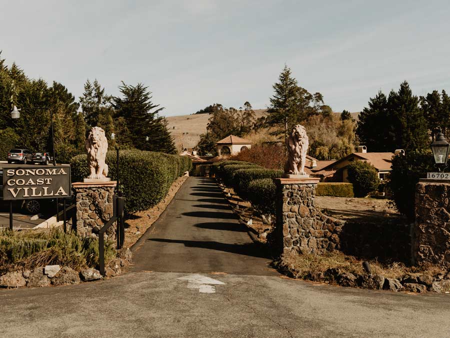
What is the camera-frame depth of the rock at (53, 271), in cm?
803.9
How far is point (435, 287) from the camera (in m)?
8.414
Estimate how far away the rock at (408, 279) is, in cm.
857.8
